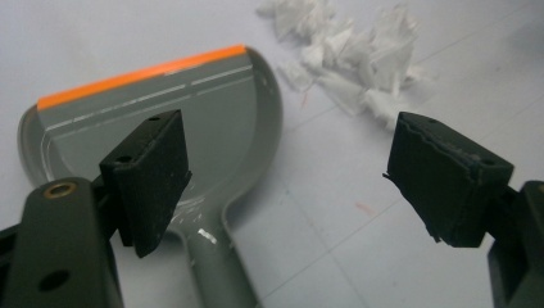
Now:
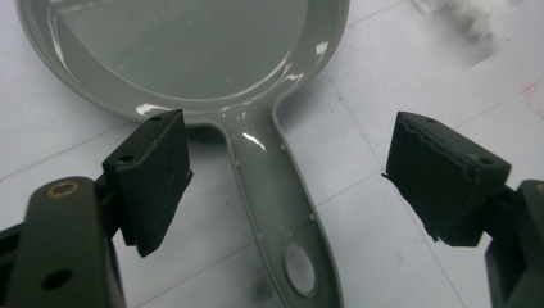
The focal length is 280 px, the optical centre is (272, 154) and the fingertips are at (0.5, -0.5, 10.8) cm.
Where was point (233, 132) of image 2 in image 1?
[190, 232]
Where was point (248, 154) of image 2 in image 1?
[203, 251]
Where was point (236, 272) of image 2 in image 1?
out of view
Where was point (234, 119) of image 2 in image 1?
[190, 222]
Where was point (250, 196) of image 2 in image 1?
[205, 293]
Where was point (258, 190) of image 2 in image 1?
[212, 285]
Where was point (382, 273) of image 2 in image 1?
out of view
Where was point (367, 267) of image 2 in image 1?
out of view
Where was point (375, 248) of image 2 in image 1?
out of view
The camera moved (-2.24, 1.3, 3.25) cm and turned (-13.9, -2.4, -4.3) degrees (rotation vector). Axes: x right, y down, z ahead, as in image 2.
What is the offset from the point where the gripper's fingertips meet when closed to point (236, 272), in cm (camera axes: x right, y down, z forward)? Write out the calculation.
Match in image 1: out of view, so can't triangulate
Estimated depth ≈ 14.6 cm
Right of the camera = (x - centre x) · depth / focal length = (236 - 272) · 14.6 / 280 = -1.9 cm
Down from the camera = (y - centre y) · depth / focal length = (272 - 154) · 14.6 / 280 = 6.2 cm
Offset = (right, down, depth) - fingertips = (-1.9, 6.2, 14.6) - (0.5, -0.5, 10.8) = (-2.4, 6.7, 3.8) cm
Between the fingers? no
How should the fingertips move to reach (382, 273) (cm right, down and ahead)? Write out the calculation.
Match in image 1: out of view, so can't triangulate
Estimated depth ≈ 15.2 cm
Right of the camera ≈ 6.1 cm
Down from the camera ≈ 6.6 cm
Offset = (right, down, depth) - fingertips = (6.1, 6.6, 15.2) - (0.5, -0.5, 10.8) = (5.6, 7.1, 4.4) cm
Between the fingers? no
